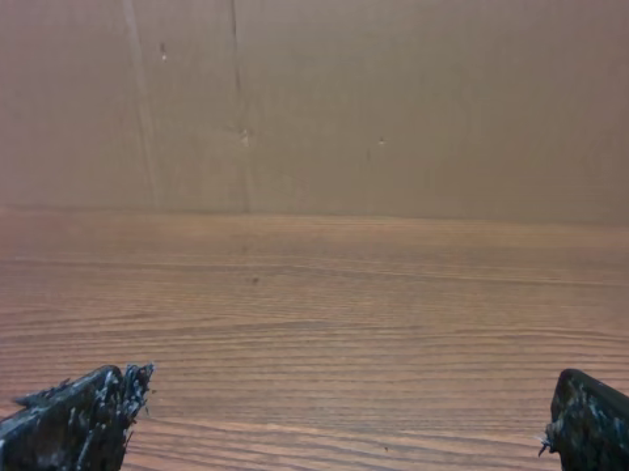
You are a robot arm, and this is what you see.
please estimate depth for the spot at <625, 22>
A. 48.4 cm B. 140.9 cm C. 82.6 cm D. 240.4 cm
A
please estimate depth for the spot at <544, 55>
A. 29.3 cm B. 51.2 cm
B
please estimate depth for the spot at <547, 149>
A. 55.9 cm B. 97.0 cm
A
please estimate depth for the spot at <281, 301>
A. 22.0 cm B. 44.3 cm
B
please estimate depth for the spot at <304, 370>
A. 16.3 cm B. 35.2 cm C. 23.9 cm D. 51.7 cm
B
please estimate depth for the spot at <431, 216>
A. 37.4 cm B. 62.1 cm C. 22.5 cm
B
